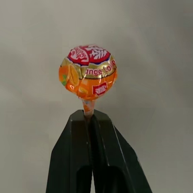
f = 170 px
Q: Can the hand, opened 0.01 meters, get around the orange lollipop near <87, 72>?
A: no
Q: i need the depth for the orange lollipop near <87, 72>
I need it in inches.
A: From the viewpoint of this photo, the orange lollipop near <87, 72> is 3.0 inches away.
